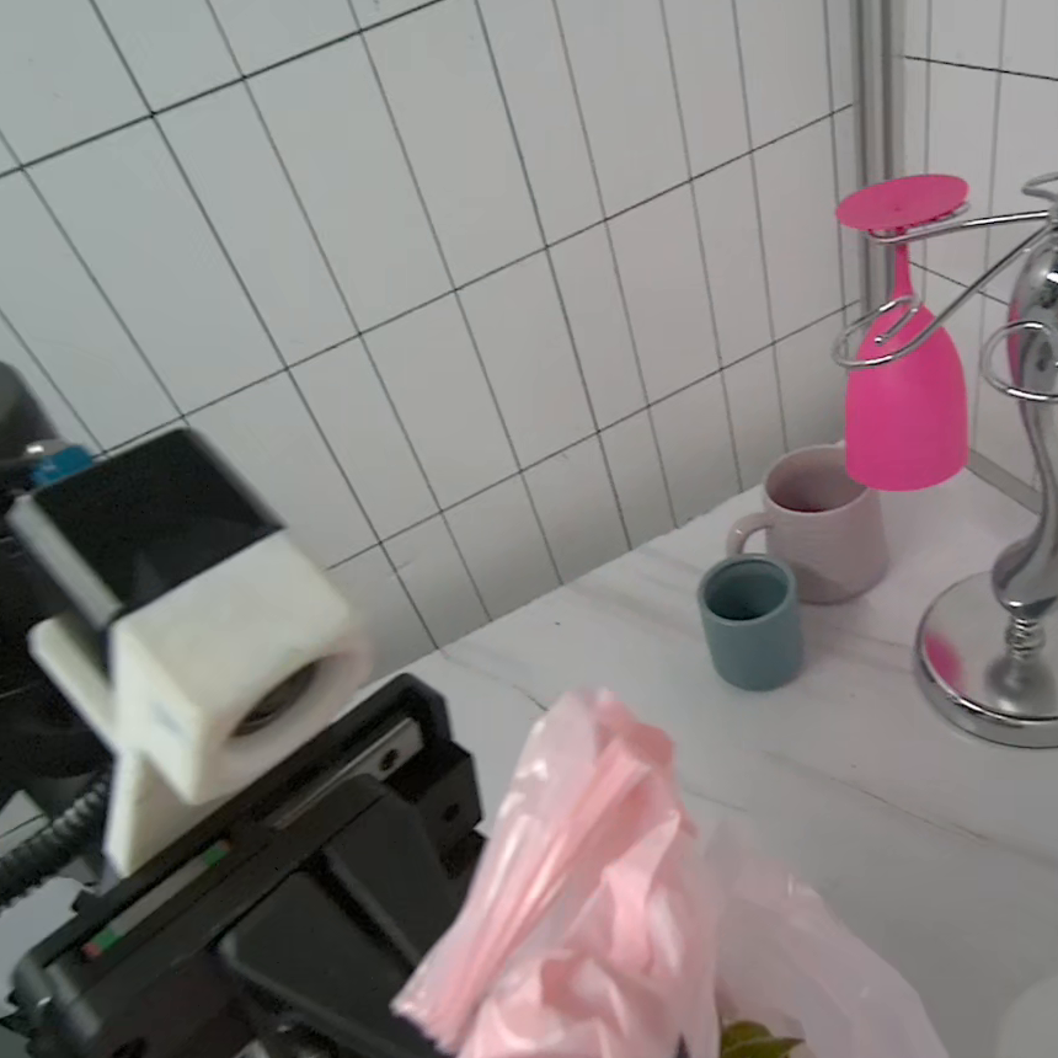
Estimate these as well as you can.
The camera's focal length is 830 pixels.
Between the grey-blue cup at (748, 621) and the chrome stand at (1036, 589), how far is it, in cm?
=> ~19.0 cm.
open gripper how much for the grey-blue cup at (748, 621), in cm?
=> ~7.1 cm.
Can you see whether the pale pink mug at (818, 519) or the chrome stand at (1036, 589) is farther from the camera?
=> The pale pink mug.
